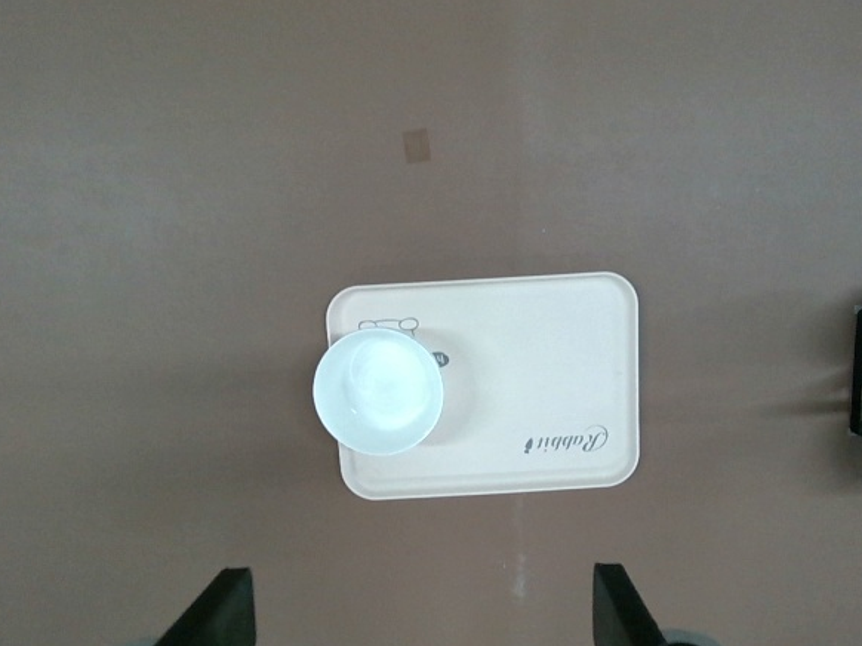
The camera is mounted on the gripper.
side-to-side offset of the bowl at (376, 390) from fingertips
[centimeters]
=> 7.5 left
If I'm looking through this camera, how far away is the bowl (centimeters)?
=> 56.7
